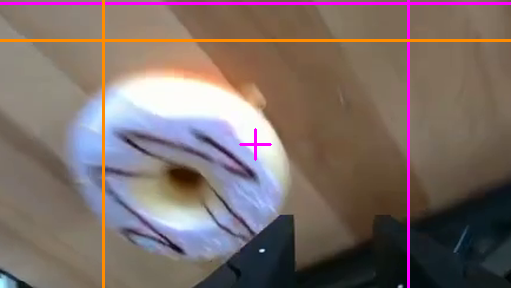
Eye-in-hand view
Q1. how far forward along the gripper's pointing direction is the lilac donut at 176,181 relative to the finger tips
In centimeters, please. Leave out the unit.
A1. 4.2

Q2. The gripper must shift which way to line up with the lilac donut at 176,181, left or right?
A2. left

